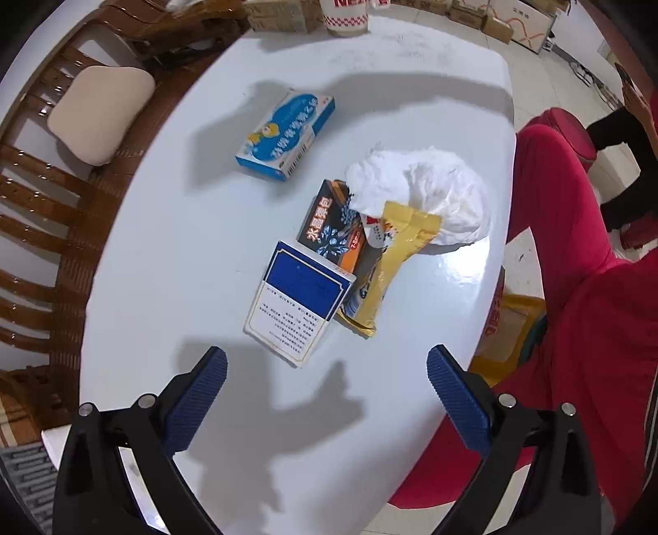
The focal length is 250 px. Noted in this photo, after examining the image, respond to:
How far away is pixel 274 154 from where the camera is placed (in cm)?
21.7

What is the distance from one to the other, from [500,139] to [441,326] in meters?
0.231

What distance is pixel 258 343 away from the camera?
0.216 meters

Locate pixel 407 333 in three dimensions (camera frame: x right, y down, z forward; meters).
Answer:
(0.068, 0.048, 0.202)

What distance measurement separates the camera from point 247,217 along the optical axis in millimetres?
233

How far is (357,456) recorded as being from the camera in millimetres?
192

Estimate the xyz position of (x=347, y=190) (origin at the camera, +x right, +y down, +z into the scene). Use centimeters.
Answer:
(1.6, -6.8, 19.2)

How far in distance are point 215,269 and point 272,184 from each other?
0.329 feet

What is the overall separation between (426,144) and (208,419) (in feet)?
1.199

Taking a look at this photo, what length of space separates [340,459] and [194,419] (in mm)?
183

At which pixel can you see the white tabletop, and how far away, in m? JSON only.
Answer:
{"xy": [172, 230], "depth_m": 0.245}

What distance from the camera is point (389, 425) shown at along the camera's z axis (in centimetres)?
19.3

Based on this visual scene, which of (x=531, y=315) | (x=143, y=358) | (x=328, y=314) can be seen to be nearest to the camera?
(x=328, y=314)

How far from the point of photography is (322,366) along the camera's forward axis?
20.7 cm

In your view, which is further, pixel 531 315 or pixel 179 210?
pixel 531 315

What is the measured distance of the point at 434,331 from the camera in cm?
20.0

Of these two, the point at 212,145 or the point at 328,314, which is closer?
the point at 328,314

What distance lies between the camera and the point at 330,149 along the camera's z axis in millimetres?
232
